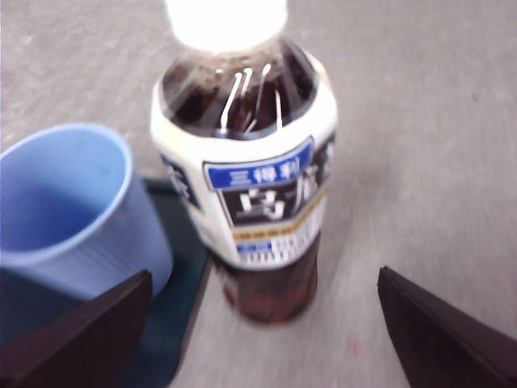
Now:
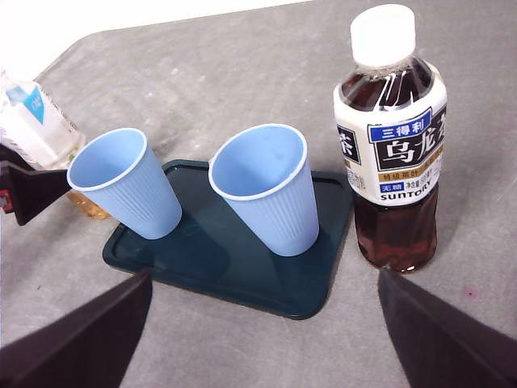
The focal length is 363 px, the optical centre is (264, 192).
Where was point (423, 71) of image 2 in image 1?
[301, 69]
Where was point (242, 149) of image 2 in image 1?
[38, 159]
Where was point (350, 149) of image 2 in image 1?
[185, 189]
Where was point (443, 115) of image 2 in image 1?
[330, 145]
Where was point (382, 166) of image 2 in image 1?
[236, 222]
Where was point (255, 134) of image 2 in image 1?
[61, 138]
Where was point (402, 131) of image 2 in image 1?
[264, 175]
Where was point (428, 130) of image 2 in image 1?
[307, 171]
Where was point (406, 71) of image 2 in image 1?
[271, 67]
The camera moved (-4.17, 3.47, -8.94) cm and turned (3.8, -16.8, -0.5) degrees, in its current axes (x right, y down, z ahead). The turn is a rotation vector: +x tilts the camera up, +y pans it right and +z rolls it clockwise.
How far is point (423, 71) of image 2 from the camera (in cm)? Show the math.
Same point in image 1: (301, 69)
Lens distortion: small
Without the rotation = (301, 69) rotated by (-3.8, 16.8, 0.5) degrees = (414, 88)
Parallax in y = 88 - 71 = 17 px
Pixels from centre = 88 - 192 = -104 px
Depth = (focal length * move down - pixels from centre * move ahead) / parallax = (363 * 3.47 - (-104) * (-8.94)) / 17 = (1259.61 - 929.76) / 17 = 329.85 / 17 = 19.4 cm
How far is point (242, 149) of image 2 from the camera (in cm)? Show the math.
Same point in image 1: (38, 159)
Lens distortion: small
Without the rotation = (38, 159) rotated by (-3.8, 16.8, 0.5) degrees = (167, 185)
Parallax in x = 167 - 242 = -75 px
Pixels from centre = 167 - 264 = -97 px
Depth = (focal length * move right - pixels from centre * move ahead) / parallax = (363 * (-4.17) - (-97) * (-8.94)) / (-75) = (-1513.71 - 867.18) / (-75) = -2380.89 / (-75) = 31.7 cm
